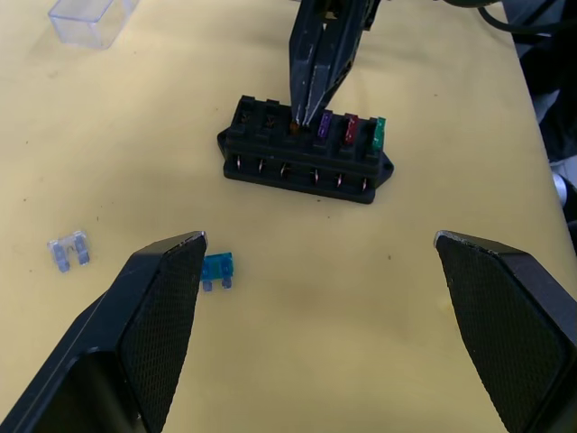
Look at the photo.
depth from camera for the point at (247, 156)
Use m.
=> 0.215 meters.
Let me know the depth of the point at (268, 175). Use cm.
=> 21.9 centimeters.
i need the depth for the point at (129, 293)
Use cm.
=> 6.4 centimeters.
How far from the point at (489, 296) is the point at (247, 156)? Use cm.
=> 16.4 centimeters.
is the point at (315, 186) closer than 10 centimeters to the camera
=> No.
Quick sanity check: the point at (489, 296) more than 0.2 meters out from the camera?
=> No.
